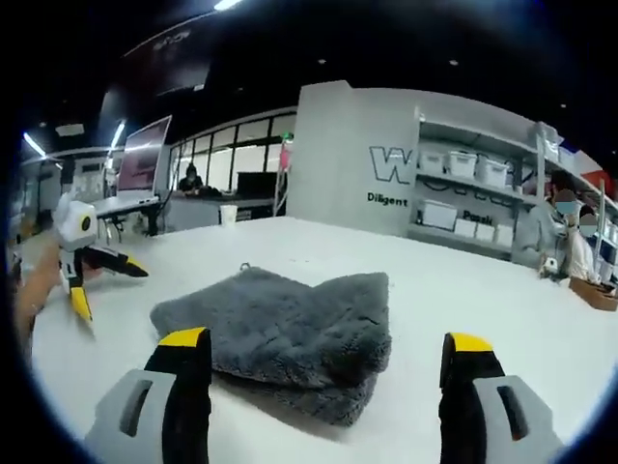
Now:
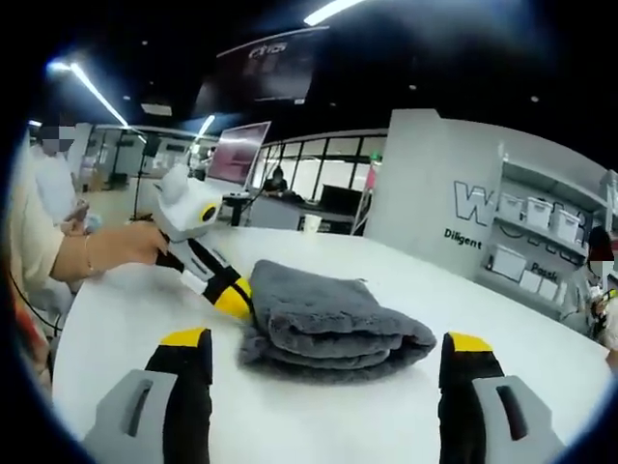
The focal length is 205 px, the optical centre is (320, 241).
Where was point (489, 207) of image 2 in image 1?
[409, 166]
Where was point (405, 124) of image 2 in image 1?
[314, 99]
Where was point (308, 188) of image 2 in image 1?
[224, 180]
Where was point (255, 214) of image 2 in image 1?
[173, 217]
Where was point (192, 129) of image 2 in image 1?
[105, 142]
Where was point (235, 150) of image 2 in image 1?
[140, 154]
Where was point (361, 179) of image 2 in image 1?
[275, 160]
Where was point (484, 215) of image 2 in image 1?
[405, 174]
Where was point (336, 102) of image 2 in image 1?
[243, 87]
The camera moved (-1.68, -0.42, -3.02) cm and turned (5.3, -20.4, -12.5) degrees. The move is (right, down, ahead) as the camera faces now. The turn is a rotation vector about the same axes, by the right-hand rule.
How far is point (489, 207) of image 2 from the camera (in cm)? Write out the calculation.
In image 1: (409, 166)
Lens distortion: too large to triangulate
Estimated depth ≈ 182.0 cm
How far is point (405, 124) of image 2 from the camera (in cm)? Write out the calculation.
In image 1: (314, 99)
Lens distortion: too large to triangulate
Estimated depth ≈ 245.6 cm
